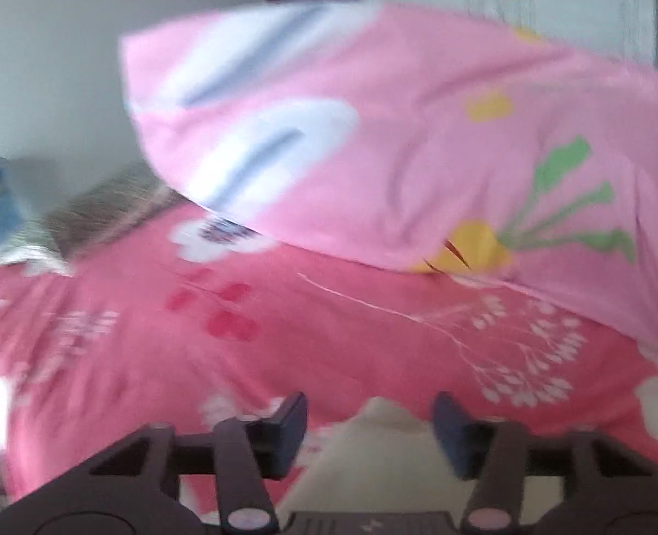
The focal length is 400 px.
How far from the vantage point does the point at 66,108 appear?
1.672 m

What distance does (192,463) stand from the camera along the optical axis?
7.9cm

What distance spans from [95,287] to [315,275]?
34.6cm

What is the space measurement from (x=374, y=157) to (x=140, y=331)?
1.102ft

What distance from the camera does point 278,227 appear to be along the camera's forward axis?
580 millimetres

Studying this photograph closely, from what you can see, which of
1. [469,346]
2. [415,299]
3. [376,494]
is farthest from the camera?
[415,299]

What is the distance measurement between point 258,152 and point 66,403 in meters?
0.406

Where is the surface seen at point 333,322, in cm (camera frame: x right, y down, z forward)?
(0.5, 5.7, 42.0)

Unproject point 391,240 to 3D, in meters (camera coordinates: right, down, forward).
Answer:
(0.072, -0.031, 0.470)

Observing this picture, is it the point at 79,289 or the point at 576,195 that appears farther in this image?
the point at 79,289

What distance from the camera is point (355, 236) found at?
50.0cm

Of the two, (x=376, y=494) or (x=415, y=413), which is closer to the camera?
(x=376, y=494)

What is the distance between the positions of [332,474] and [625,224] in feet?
1.005

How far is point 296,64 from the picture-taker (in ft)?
1.669

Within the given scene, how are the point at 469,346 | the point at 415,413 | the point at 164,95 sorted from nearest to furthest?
the point at 415,413 < the point at 469,346 < the point at 164,95

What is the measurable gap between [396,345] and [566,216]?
19.9cm

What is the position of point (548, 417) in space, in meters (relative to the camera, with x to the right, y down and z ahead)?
(0.161, 0.109, 0.255)

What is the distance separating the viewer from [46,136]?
5.328 feet

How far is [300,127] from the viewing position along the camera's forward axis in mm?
529

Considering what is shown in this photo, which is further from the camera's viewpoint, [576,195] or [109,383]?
[109,383]

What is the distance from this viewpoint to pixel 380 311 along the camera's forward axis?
432 mm

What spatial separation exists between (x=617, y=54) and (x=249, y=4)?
227.6 centimetres

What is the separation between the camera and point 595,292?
1.099ft
